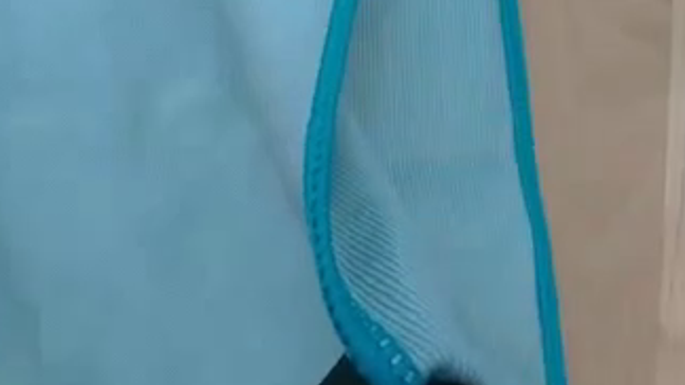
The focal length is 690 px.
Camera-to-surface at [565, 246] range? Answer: 193 millimetres
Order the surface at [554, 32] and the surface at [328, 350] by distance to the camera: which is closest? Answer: the surface at [328, 350]
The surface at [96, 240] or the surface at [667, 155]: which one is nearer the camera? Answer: the surface at [96, 240]
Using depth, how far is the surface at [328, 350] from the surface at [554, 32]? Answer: 115 millimetres
